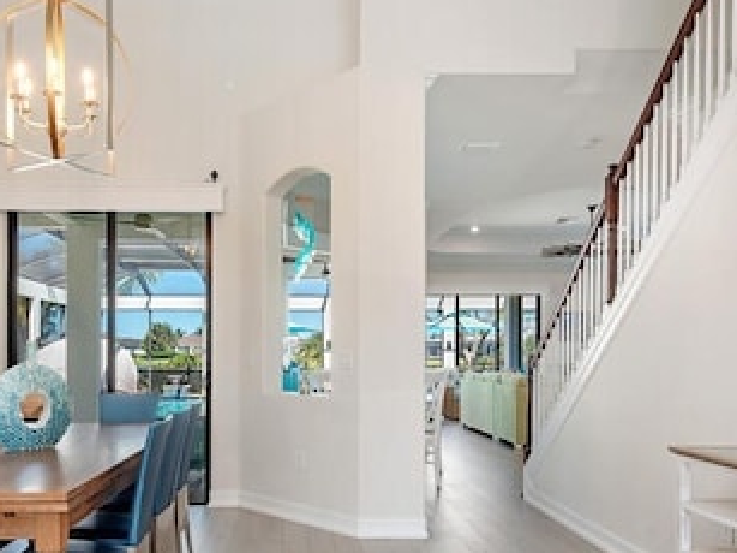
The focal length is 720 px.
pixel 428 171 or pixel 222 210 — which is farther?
pixel 428 171

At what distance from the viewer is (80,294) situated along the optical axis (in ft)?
18.5

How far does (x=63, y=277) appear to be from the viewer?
5684 millimetres

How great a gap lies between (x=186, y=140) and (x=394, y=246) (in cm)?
204

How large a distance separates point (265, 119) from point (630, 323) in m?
2.96

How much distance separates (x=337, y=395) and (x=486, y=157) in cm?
305

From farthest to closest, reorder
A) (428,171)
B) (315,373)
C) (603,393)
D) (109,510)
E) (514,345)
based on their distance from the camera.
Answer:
(514,345), (428,171), (315,373), (603,393), (109,510)

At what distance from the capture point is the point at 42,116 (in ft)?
18.1

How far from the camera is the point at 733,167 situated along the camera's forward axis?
338 centimetres

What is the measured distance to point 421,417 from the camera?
4544 mm

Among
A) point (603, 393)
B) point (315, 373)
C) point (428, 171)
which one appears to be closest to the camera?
point (603, 393)

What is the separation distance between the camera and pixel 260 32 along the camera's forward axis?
18.9 feet

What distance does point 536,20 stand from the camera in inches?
197

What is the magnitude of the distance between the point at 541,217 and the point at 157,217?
231 inches

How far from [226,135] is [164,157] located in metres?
0.51

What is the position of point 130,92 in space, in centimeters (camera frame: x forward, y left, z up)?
(566, 187, 141)

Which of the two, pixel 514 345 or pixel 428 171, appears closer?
pixel 428 171

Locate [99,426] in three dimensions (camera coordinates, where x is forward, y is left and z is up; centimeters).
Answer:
(378, 150, -83)

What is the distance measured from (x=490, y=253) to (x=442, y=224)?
288 cm

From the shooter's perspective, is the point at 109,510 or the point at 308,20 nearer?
the point at 109,510

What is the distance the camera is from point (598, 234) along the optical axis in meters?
4.87

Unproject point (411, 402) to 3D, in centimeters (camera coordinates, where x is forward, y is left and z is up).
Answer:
(459, -26, -82)

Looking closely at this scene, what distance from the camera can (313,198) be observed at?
19.2 feet
